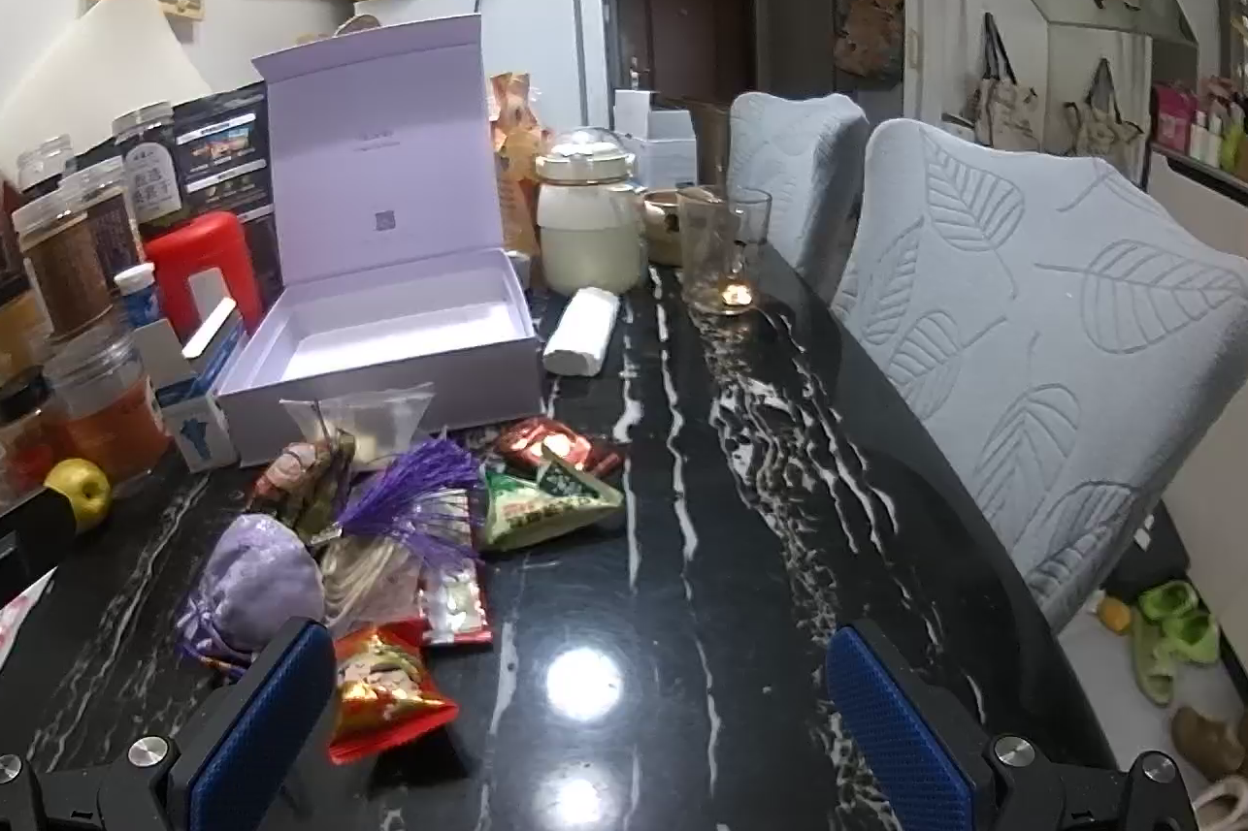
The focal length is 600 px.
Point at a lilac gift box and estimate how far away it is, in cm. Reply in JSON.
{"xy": [402, 289], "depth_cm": 54.7}
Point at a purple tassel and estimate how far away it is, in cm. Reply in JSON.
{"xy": [408, 503], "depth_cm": 26.7}
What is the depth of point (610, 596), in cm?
27.4
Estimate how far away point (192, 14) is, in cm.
52.6
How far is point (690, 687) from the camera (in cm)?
23.1
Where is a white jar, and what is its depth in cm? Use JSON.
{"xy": [591, 206], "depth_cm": 50.7}
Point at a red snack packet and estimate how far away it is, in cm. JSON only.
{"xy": [386, 696], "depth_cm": 19.5}
